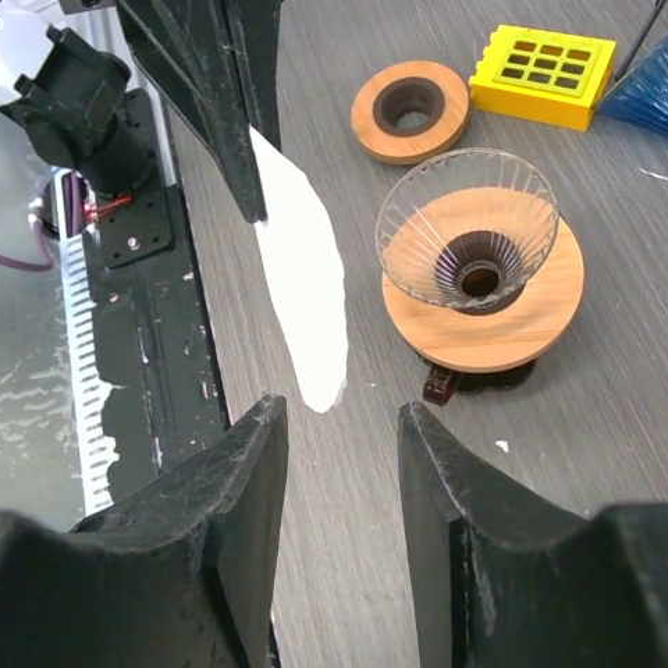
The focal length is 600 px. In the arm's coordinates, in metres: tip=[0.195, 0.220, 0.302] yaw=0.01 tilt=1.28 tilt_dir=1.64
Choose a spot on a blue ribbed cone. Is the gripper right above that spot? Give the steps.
Blue ribbed cone: pixel (665, 98)
Going straight down, the gripper lands at: (434, 527)
Offset right in the image ≈ 0.186 m
Offset up in the image ≈ 0.279 m
Image right, in the arm's axes = (cos(yaw), sin(yaw)) = (cos(0.01), sin(0.01)) = (1.000, 0.010)
Image up, in the arm's axes = (-sin(yaw), cos(yaw)) = (-0.010, 1.000)
Move = offset right × image right + offset up × image up = 0.186 × (1.000, 0.010) + 0.279 × (-0.010, 1.000) = (0.183, 0.281) m
Goal = tip + move = (0.195, 0.220) + (0.183, 0.281) = (0.378, 0.501) m
Distance to move = √(0.183² + 0.281²) = 0.335 m
Lined up (within 0.02 m)? 0.335 ≥ 0.02, so no
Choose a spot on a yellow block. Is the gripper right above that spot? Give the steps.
Yellow block: pixel (543, 70)
Going straight down, the gripper lands at: (434, 527)
Offset right in the image ≈ 0.110 m
Offset up in the image ≈ 0.341 m
Image right, in the arm's axes = (cos(yaw), sin(yaw)) = (cos(0.01), sin(0.01)) = (1.000, 0.010)
Image up, in the arm's axes = (-sin(yaw), cos(yaw)) = (-0.010, 1.000)
Move = offset right × image right + offset up × image up = 0.110 × (1.000, 0.010) + 0.341 × (-0.010, 1.000) = (0.107, 0.342) m
Goal = tip + move = (0.195, 0.220) + (0.107, 0.342) = (0.302, 0.562) m
Distance to move = √(0.107² + 0.342²) = 0.358 m
Lined up (within 0.02 m)? 0.358 ≥ 0.02, so no
